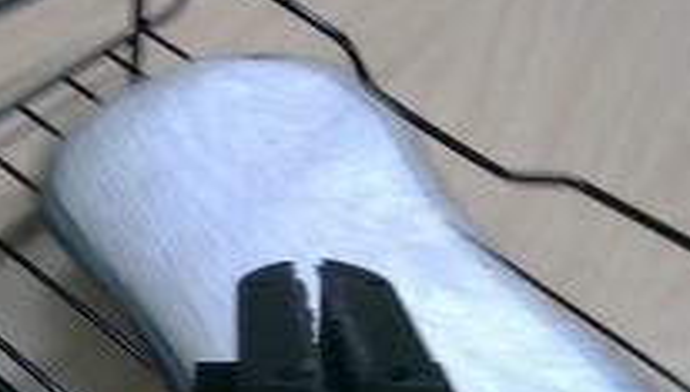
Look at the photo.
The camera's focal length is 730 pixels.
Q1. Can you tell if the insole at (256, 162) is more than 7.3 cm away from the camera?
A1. Yep

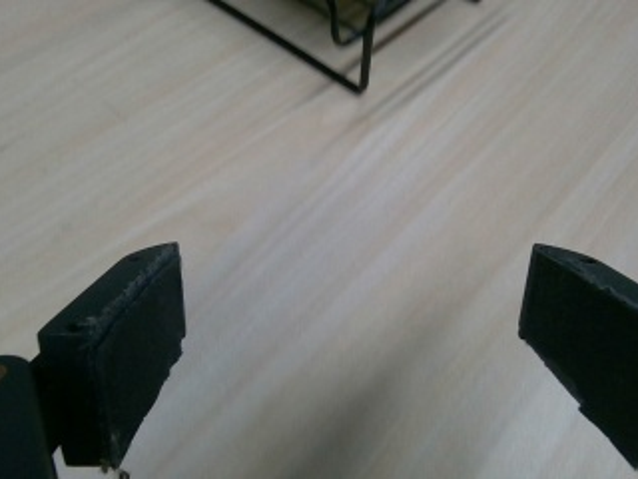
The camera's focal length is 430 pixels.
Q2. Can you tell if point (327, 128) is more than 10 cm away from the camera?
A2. Yep

